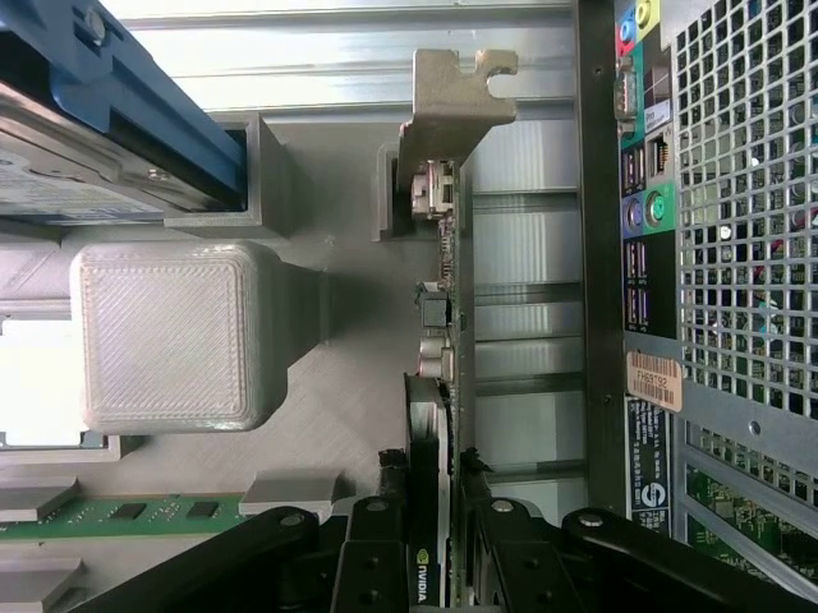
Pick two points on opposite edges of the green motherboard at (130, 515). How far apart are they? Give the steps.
Physical span ≈ 7.5 cm
Edge pixels: (43, 519), (238, 511)
Span in pixels = √((238 − 43)² + (519 − 511)²) = 195 px
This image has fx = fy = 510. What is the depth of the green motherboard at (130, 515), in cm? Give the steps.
Distance from the camera = focal length × physical span ÷ span in pixels = 510 × 7.5 ÷ 195 = 19.6 cm
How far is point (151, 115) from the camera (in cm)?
10.9
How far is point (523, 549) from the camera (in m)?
0.09
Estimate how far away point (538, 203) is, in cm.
21.7
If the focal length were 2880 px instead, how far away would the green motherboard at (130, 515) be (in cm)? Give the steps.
Distance from the camera = focal length × physical span ÷ span in pixels = 2880 × 7.5 ÷ 195 = 110.8 cm
